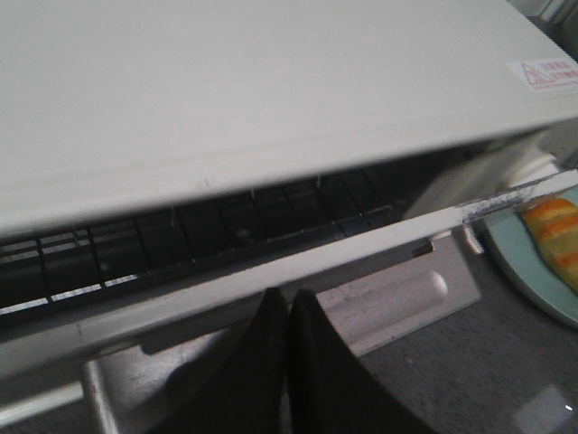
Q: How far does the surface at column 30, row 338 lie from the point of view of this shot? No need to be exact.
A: 5 inches
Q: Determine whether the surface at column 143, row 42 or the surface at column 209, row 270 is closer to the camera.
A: The surface at column 143, row 42
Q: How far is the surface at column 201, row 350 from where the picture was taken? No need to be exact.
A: 6 inches
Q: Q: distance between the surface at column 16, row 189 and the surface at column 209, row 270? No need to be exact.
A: 8 inches
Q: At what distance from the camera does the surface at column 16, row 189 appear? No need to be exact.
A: 4 inches
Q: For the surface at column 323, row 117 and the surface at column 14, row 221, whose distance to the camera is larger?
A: The surface at column 323, row 117
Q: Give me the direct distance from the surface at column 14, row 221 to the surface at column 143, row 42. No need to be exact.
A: 3 inches
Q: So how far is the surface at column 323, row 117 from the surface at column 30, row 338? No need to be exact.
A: 4 inches
